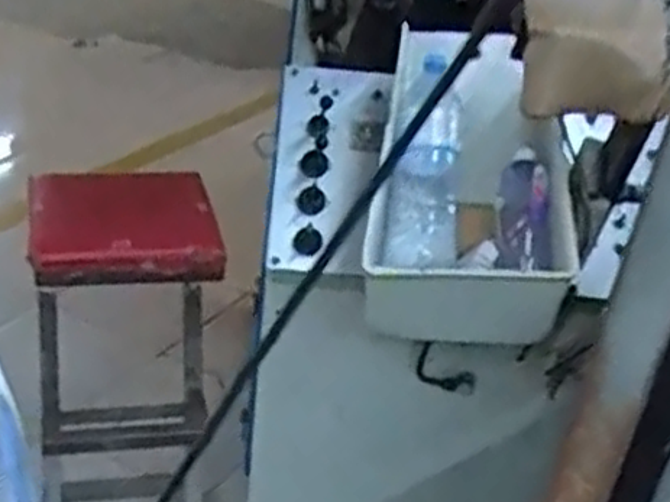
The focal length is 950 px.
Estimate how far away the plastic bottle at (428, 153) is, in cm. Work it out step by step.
Edge pixels: (427, 53), (422, 268)
Actual size: about 28.6 cm
Apparent size = sqrt((427 - 422)^2 + (268 - 53)^2) = 215 px
Distance from the camera = focal length * actual size / apparent size = 950 * 28.6 / 215 = 126.4 cm
